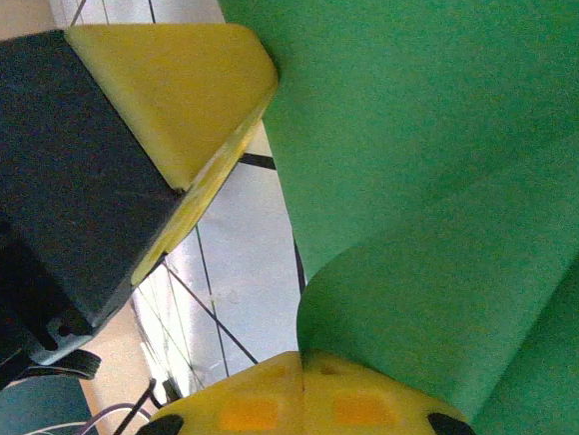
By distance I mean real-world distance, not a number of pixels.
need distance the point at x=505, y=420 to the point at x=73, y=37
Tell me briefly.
roughly 10.5 cm
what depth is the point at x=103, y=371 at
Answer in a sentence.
That's 68.4 cm.
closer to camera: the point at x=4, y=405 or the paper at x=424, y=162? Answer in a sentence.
The closer one is the paper at x=424, y=162.
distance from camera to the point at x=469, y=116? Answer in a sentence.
The camera is 6.3 cm from the point at x=469, y=116.
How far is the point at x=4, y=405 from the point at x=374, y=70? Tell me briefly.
Approximately 76.4 cm.
